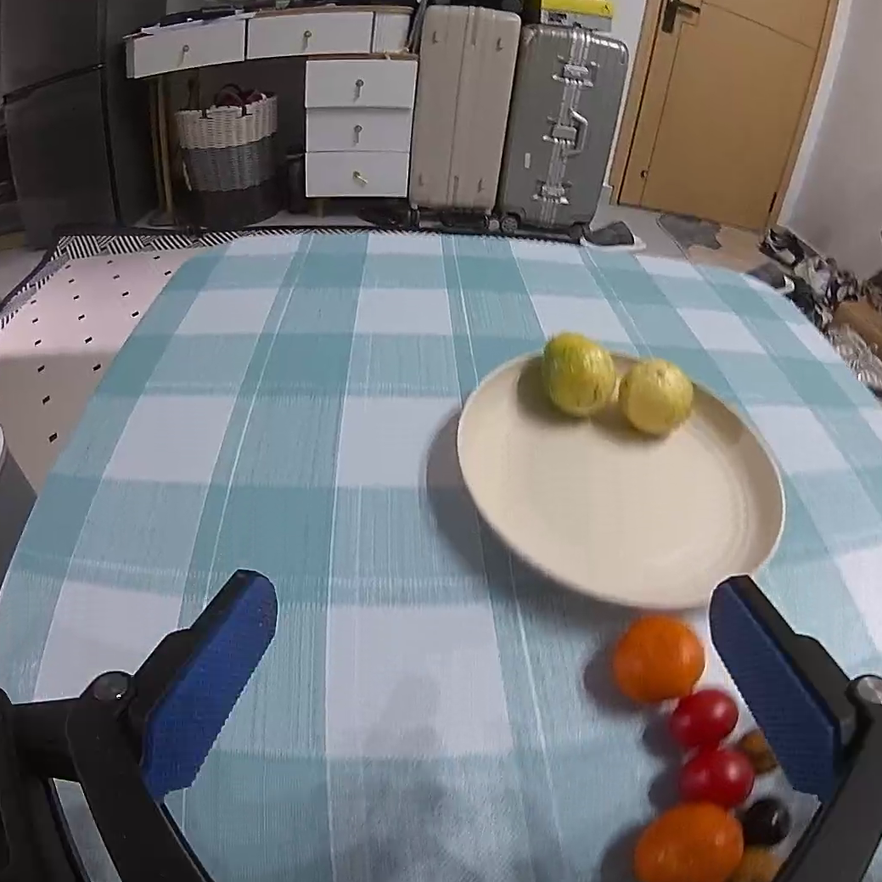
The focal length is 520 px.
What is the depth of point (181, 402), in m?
0.35
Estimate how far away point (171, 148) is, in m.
1.58
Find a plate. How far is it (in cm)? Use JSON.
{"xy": [622, 515], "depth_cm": 32.6}
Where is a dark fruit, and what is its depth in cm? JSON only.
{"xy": [763, 818], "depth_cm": 16.2}
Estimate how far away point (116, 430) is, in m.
0.32
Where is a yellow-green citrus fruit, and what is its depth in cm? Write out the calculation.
Location: (575, 366)
Edge pixels: (573, 415), (583, 336)
Size in pixels = sqrt((583 - 573)^2 + (415 - 336)^2) = 80 px
Actual size ≈ 5.5 cm
Depth = focal length * actual size / size in pixels = 520 * 5.5 / 80 = 35.8 cm
